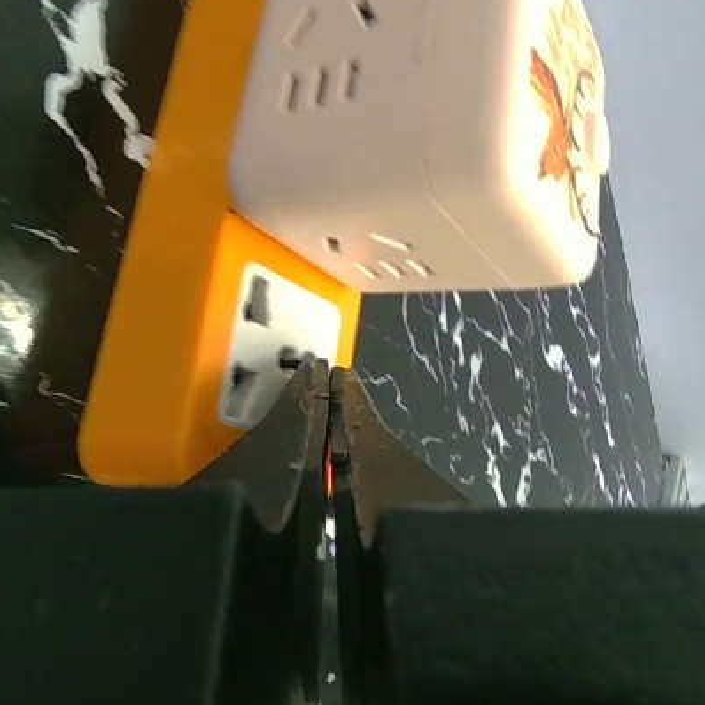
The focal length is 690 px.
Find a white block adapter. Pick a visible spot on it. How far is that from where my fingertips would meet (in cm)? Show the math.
Where the fingertips would meet: pixel (330, 383), depth ≈ 14.9 cm
White block adapter: pixel (420, 144), depth ≈ 10.8 cm
Ahead = object depth − fingertip depth = 10.8 − 14.9 = -4.1 cm
Right of the fingertips ≈ 1.5 cm
Down from the fingertips ≈ -4.3 cm
Total distance = √(ahead² + right² + down²) = √((-4.1)² + 1.5² + (-4.3)²) = 6.1 cm
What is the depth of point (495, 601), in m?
0.032
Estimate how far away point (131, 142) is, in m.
0.157
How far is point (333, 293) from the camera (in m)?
0.163
